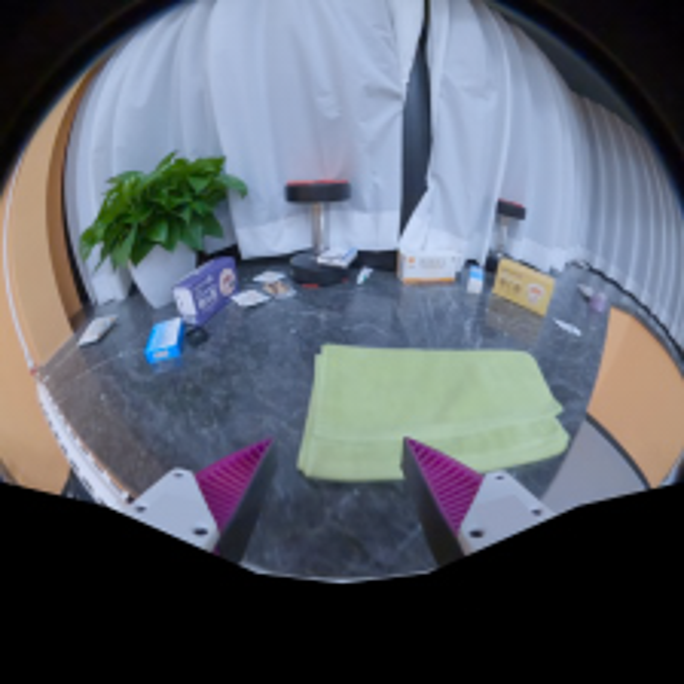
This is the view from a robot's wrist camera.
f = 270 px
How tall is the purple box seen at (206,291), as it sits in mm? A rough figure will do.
95 millimetres.
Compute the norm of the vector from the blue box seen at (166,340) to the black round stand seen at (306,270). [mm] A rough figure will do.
371 millimetres.
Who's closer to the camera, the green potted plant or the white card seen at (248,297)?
The green potted plant.
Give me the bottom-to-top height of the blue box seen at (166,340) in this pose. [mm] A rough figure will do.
29 millimetres.
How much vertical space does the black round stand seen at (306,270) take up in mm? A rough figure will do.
55 millimetres.
